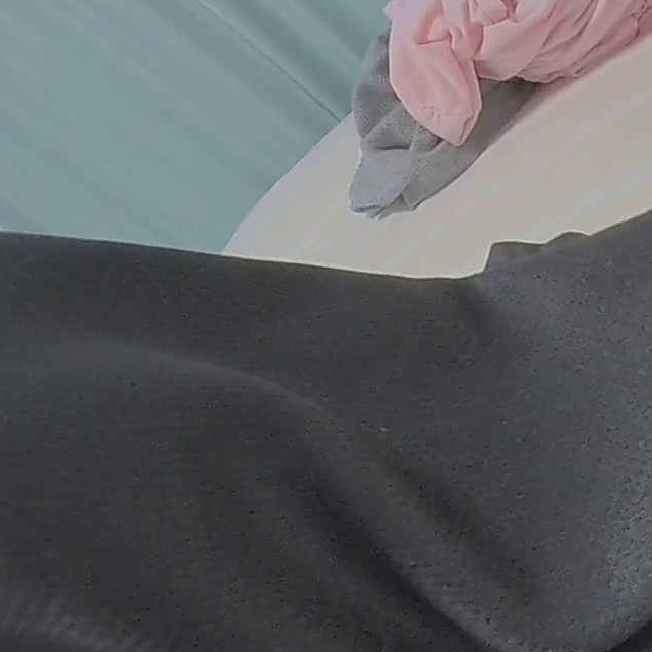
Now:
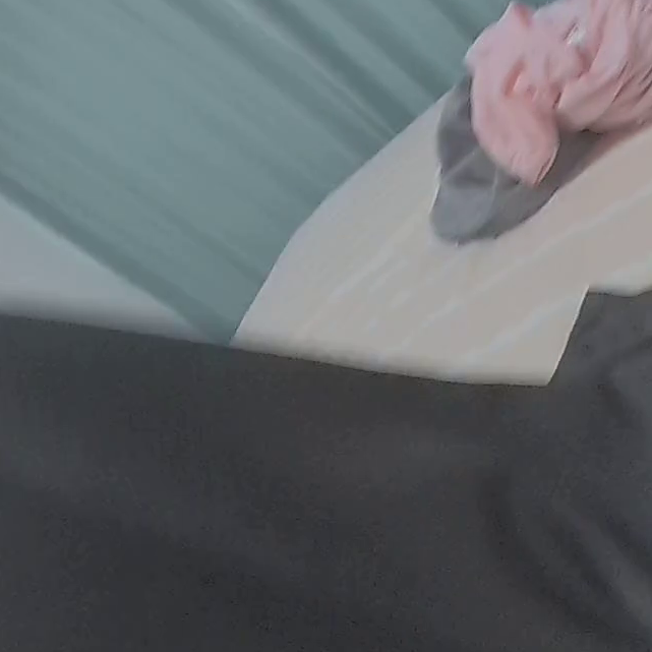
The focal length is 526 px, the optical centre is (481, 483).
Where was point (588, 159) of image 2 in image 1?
[519, 115]
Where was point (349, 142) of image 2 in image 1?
[303, 128]
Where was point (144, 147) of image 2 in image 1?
[94, 136]
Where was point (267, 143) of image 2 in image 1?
[217, 129]
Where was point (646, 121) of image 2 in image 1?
[581, 70]
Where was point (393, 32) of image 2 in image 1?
[345, 12]
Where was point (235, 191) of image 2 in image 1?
[186, 179]
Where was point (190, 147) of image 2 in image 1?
[140, 135]
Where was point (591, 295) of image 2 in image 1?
[497, 251]
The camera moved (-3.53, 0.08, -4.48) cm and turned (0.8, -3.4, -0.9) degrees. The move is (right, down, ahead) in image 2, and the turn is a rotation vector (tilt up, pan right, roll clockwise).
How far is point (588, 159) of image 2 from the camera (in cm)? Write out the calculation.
Same point in image 1: (519, 115)
Lens distortion: too large to triangulate
Estimated depth ≈ 37.7 cm
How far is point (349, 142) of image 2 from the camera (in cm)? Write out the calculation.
Same point in image 1: (303, 128)
Lens distortion: too large to triangulate
Estimated depth ≈ 157.5 cm
